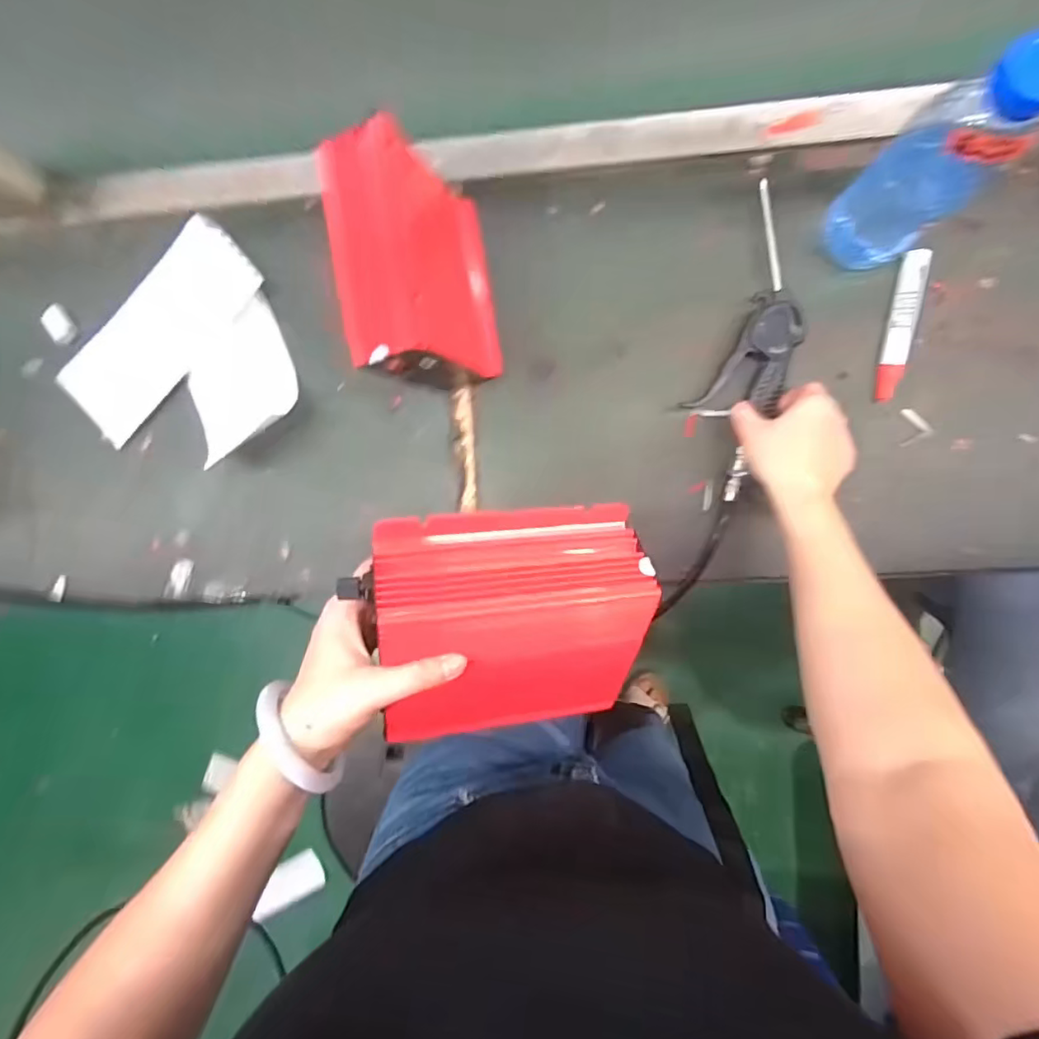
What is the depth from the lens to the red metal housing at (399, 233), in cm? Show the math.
Edge pixels: (381, 112), (432, 388)
Actual size across the view ≈ 23.9 cm
Size in pixels = √((432 − 381)² + (388 − 112)²) = 281 px
Focal length ≈ 580 px
Depth = focal length × actual size ÷ size in pixels = 580 × 23.9 ÷ 281 = 49.3 cm
